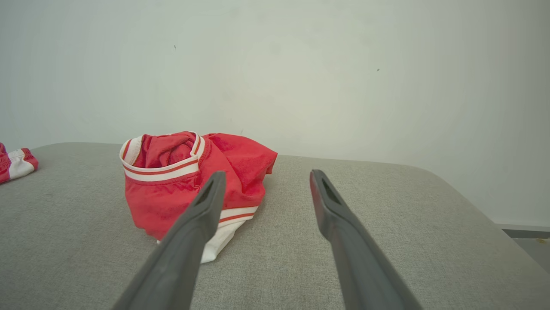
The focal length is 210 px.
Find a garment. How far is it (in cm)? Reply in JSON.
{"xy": [170, 162], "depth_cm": 26.5}
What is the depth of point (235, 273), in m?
0.226
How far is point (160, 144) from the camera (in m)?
0.277
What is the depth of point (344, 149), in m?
0.673
